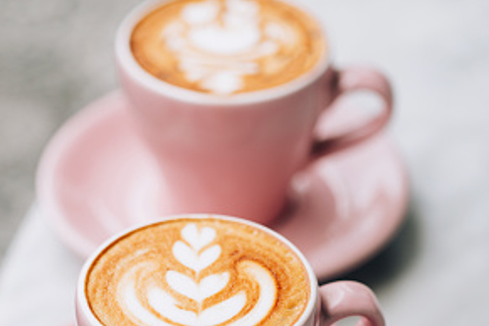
Guess how far the espresso drink at 199,288 is from the lens. Give it in cm. Spell it out.
fifty-five centimetres
